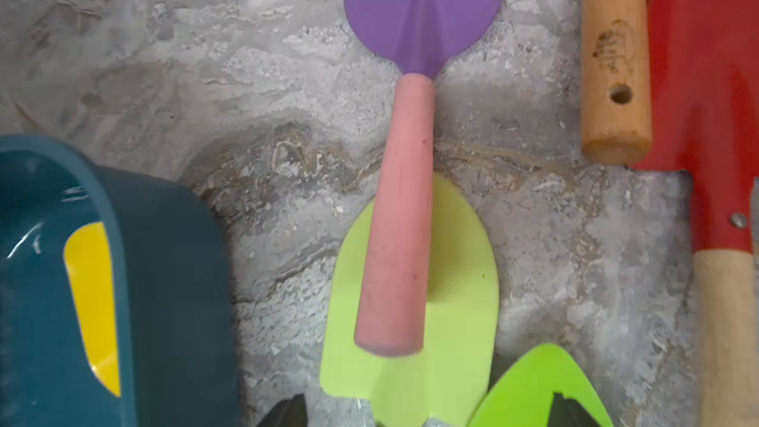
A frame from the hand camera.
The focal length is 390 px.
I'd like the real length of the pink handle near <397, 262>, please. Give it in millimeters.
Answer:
103 mm.
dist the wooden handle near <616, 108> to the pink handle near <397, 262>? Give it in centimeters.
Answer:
Close to 9 cm.
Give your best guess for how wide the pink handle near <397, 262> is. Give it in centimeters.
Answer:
My estimate is 2 cm.
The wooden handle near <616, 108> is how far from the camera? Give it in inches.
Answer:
5 in, roughly.
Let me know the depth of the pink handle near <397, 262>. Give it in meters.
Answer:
The pink handle near <397, 262> sits about 0.14 m away.
